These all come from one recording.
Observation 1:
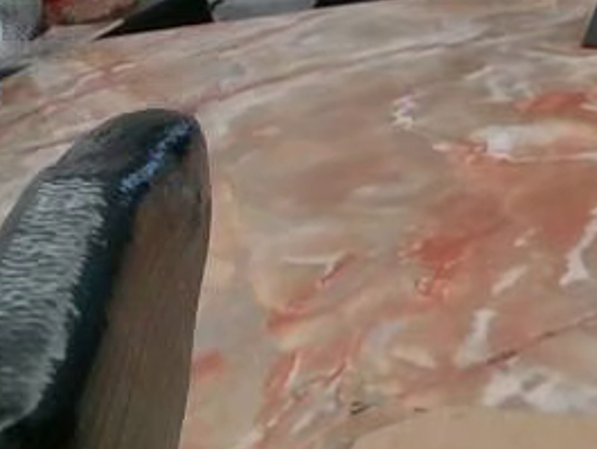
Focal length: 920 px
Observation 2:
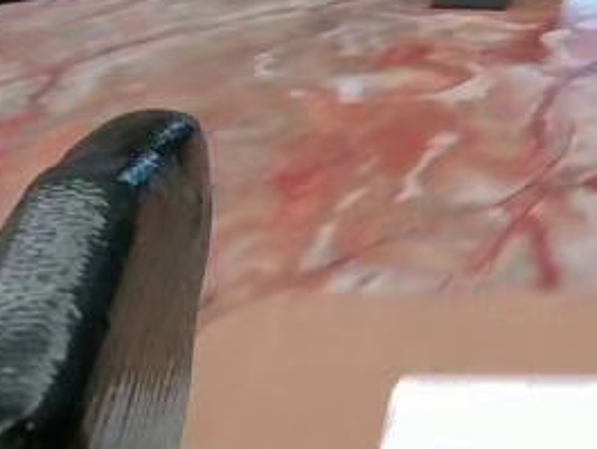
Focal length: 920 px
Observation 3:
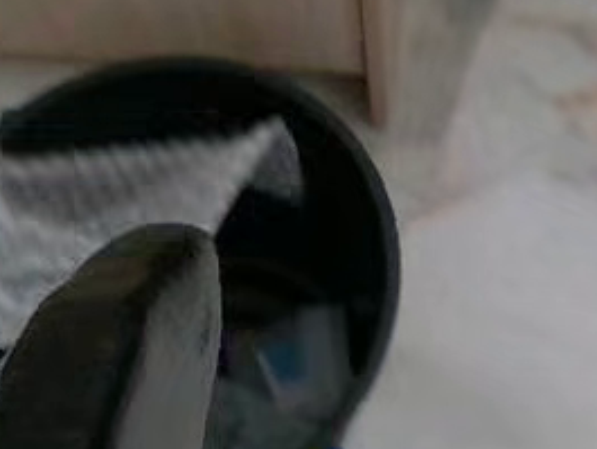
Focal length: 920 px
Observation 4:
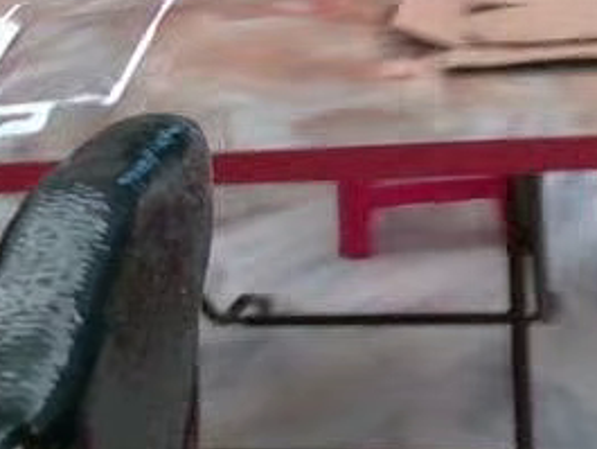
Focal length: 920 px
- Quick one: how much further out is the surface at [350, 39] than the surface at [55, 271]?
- That's about 446 millimetres.
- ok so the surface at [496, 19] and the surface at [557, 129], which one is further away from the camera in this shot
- Probably the surface at [496, 19].
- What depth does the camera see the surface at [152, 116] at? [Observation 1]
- The surface at [152, 116] sits about 97 millimetres away.
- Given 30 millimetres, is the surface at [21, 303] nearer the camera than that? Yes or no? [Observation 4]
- No
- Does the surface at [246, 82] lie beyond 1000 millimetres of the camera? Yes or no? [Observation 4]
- No
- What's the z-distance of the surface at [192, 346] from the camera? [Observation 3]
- Approximately 86 millimetres.
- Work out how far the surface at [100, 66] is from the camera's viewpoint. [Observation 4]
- Around 530 millimetres.
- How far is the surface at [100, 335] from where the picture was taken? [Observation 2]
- I'd say 62 millimetres.
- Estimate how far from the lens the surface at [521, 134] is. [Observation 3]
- Close to 856 millimetres.
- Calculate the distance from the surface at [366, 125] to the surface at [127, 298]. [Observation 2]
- About 461 millimetres, straight-line.
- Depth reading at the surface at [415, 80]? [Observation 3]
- Depth: 884 millimetres.
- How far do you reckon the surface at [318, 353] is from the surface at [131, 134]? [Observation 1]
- Around 302 millimetres, point to point.
